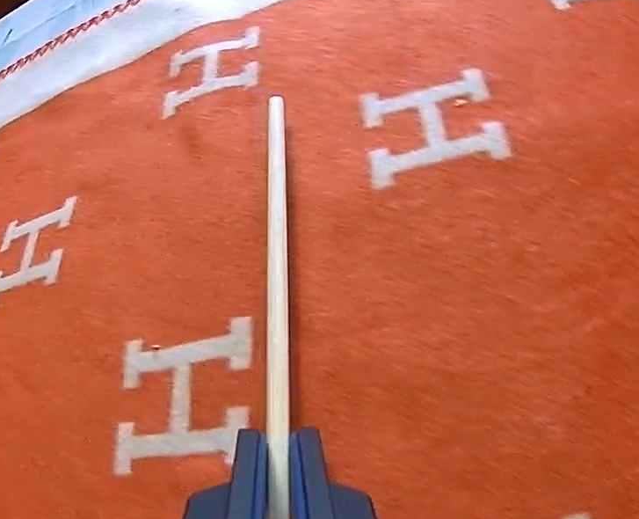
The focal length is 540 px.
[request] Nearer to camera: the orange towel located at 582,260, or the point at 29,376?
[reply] the orange towel located at 582,260
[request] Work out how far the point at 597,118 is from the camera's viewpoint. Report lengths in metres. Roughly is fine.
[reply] 0.16 metres
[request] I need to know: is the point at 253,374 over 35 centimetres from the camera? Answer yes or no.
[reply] no
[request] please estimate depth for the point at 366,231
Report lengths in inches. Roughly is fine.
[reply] 6 inches
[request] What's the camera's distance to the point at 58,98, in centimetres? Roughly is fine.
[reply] 27 centimetres
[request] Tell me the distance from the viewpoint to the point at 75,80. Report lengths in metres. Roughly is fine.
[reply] 0.27 metres
